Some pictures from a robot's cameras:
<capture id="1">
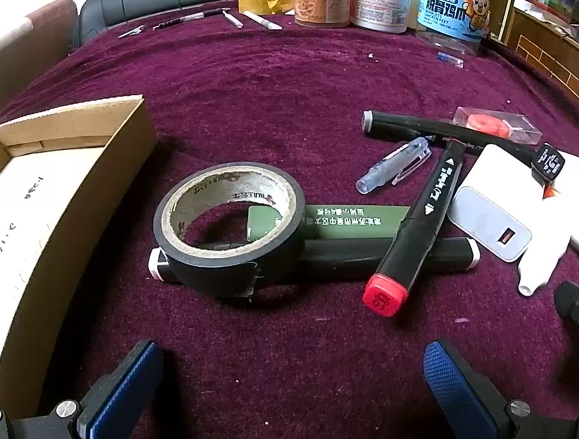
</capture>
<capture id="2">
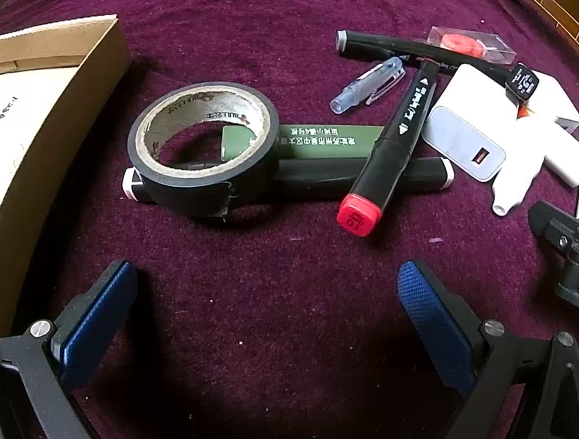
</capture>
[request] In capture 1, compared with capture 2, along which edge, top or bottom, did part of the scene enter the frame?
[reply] Top
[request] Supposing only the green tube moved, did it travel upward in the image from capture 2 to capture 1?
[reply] No
